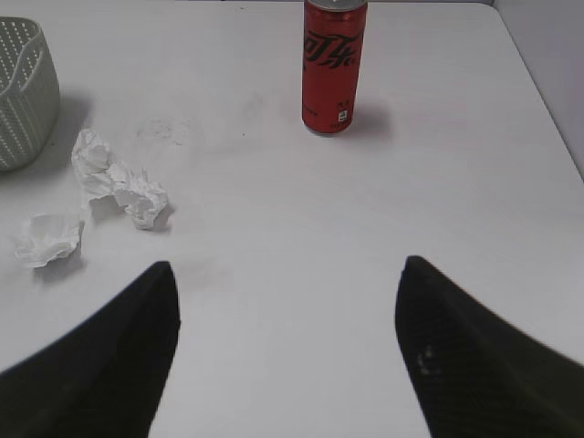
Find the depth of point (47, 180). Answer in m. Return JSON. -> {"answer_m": 0.447}
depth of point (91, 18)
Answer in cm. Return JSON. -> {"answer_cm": 63.4}
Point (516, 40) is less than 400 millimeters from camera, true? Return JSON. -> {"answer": false}
